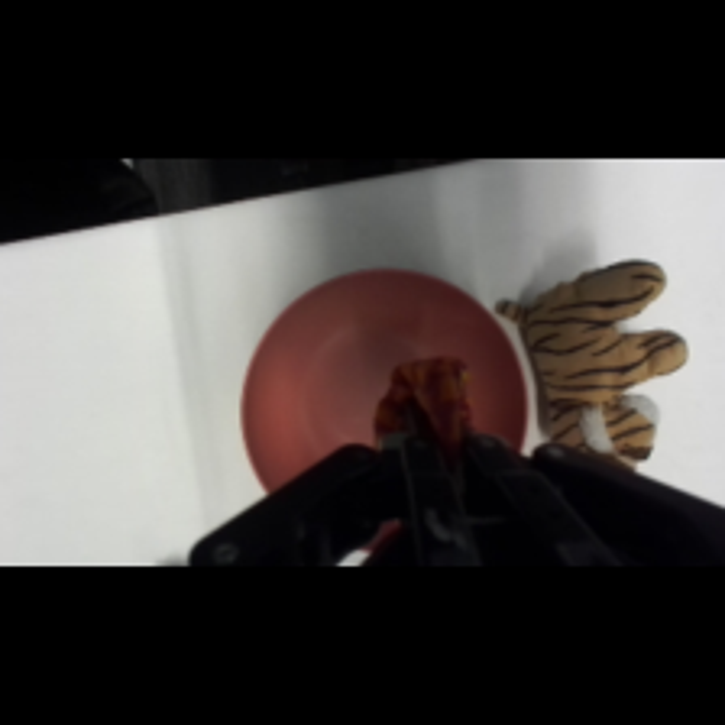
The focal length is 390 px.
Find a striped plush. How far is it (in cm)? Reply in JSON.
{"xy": [597, 354], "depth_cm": 23.9}
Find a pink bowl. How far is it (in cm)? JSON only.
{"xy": [325, 406], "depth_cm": 29.3}
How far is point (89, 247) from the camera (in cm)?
29.0
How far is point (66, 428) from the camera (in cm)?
30.0
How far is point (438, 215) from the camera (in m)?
0.291
